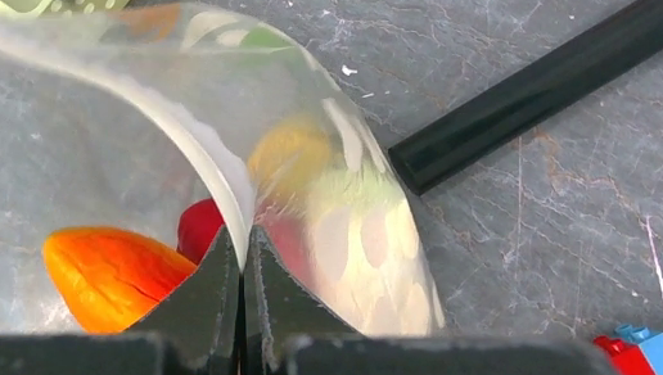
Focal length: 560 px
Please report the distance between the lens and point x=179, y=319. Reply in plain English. Point x=179, y=319 sits about 83 millimeters away.
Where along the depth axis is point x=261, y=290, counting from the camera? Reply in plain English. Around 97 millimeters.
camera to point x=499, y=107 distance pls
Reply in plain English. Point x=499, y=107 sits about 355 millimeters away.
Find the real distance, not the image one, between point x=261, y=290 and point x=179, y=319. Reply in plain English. Around 18 millimeters, point to point.
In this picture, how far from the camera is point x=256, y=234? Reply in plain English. I'd say 129 millimeters.
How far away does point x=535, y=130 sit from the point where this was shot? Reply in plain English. Its depth is about 385 millimeters.
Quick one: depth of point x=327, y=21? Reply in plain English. Around 392 millimeters.
